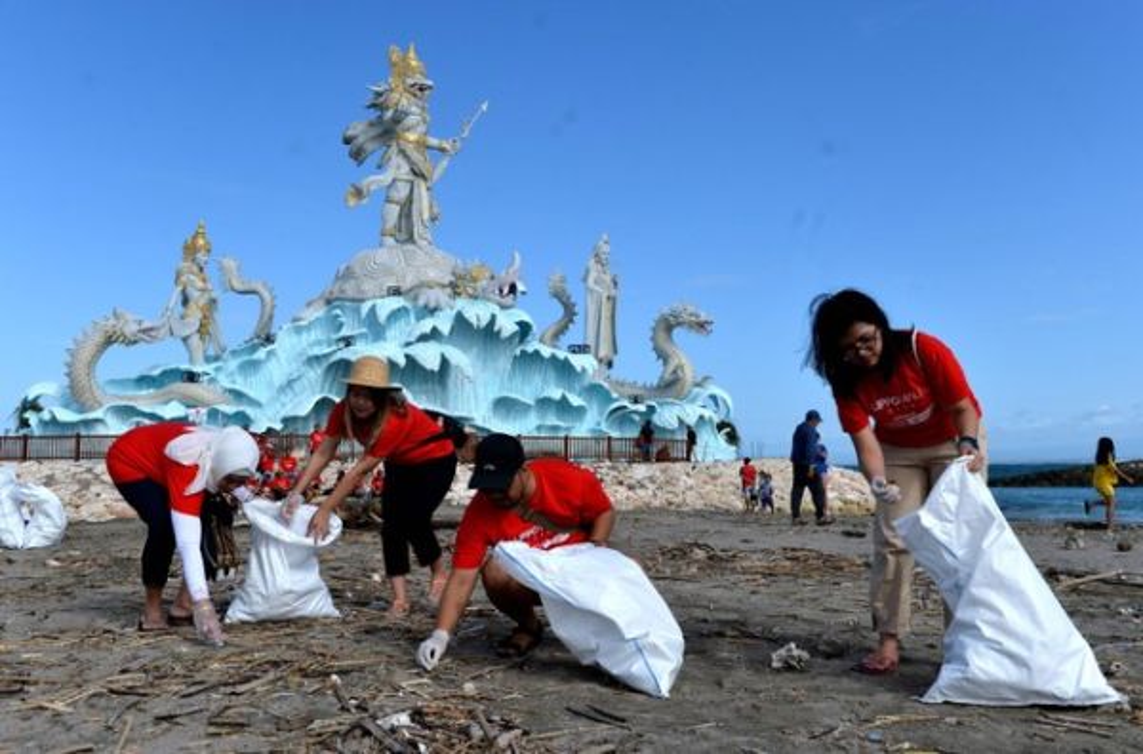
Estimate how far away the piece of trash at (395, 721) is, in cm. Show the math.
Edges: (377, 723), (410, 715)
Real size: about 10.7 cm
Size in pixels = sqrt((410 - 377)^2 + (723 - 715)^2) = 34 px
Focal length: about 960 px
Depth = focal length * real size / size in pixels = 960 * 10.7 / 34 = 302.1 cm
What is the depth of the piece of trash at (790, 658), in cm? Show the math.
Edges: (770, 656), (810, 656)
Real size: about 16.3 cm
Size in pixels = 810 - 770 = 40 px
Depth = focal length * real size / size in pixels = 960 * 16.3 / 40 = 391.2 cm
